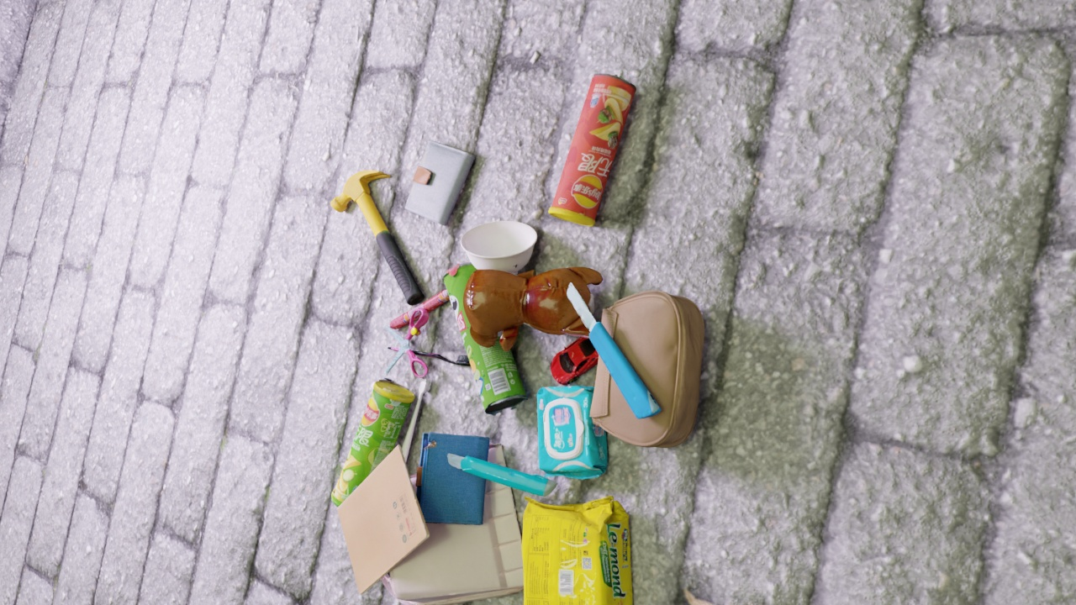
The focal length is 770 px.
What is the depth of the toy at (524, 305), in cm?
111.9
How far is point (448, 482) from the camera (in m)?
1.14
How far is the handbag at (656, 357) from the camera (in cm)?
102.9
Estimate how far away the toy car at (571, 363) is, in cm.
112.5
